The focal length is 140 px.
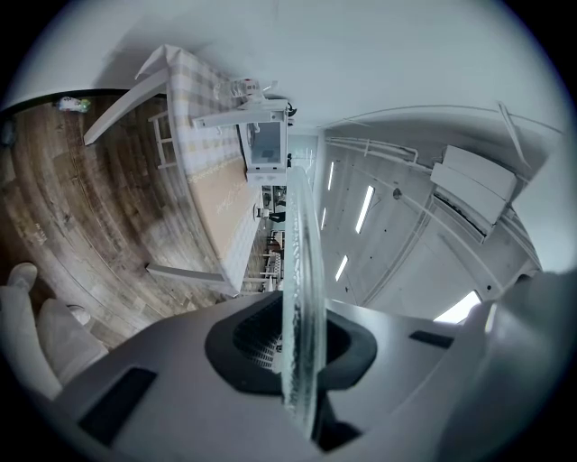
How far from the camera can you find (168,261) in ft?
3.02

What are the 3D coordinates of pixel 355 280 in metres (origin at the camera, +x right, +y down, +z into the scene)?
(2.343, 1.752, 4.261)

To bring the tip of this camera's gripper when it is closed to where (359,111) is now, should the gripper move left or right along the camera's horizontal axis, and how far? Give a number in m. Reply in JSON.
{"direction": "right", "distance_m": 0.983}

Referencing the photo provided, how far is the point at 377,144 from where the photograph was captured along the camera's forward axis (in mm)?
2092

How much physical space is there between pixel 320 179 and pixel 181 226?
18.112 feet

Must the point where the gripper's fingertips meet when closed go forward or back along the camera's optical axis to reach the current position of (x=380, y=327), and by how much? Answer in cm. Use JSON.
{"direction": "back", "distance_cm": 5.7}

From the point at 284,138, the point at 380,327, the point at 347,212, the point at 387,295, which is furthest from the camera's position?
the point at 347,212

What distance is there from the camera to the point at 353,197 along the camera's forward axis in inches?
181.04

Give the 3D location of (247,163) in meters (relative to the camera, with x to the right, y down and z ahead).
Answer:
(-0.234, -0.383, 0.733)

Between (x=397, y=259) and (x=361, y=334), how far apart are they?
3.37 metres

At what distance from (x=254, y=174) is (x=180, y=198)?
842 millimetres

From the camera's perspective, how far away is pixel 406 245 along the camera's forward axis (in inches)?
86.28

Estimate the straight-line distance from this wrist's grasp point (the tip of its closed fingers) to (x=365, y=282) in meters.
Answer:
4.62

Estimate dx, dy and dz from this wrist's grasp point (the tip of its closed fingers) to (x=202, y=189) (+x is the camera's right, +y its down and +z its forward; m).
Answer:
(-0.271, -0.176, 0.263)

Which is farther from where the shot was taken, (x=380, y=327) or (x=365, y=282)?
(x=365, y=282)

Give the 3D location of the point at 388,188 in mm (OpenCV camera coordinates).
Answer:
(2502, -1032, 2877)

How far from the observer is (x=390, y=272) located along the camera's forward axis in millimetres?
2546

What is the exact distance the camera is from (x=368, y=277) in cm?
362.1

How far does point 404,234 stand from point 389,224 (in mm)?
547

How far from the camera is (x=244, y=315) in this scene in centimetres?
6.9

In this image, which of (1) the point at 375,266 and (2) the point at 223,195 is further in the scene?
(1) the point at 375,266

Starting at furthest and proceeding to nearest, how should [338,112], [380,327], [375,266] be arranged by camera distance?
[375,266]
[338,112]
[380,327]

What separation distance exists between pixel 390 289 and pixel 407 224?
151.4cm

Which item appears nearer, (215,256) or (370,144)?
(215,256)

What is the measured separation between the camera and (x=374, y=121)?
1707 mm

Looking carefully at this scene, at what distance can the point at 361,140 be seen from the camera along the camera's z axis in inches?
99.72

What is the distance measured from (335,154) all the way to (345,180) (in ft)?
3.64
